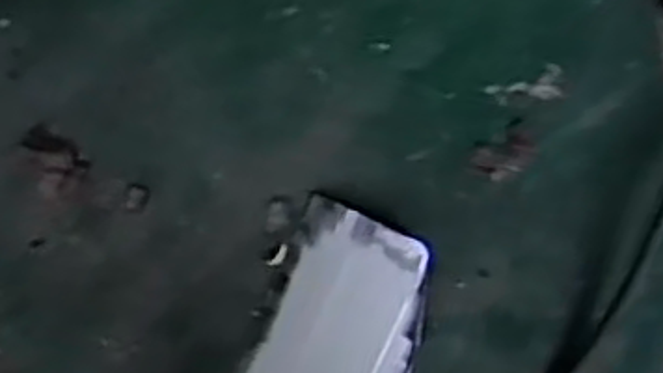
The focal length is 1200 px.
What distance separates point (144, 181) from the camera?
579 mm

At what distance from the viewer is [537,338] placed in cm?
54.5

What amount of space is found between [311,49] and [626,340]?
19.6 centimetres

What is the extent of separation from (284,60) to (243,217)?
7.7cm

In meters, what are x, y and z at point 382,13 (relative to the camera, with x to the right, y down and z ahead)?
(0.024, -0.081, 0.563)

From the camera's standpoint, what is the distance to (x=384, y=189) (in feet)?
1.837

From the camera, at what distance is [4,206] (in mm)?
591

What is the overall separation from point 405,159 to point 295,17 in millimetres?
87

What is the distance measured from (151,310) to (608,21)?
25.3 centimetres

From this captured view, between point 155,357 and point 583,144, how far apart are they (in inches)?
8.82

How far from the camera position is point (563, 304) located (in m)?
0.542

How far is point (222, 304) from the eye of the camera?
570 mm

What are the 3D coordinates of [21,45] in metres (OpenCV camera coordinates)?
(-0.153, -0.070, 0.593)

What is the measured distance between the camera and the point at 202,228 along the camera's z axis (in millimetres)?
573

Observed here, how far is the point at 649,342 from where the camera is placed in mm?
536

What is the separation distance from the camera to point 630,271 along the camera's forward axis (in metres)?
0.521

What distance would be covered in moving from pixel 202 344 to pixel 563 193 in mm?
183

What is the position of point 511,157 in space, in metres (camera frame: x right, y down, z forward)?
(0.082, -0.013, 0.550)
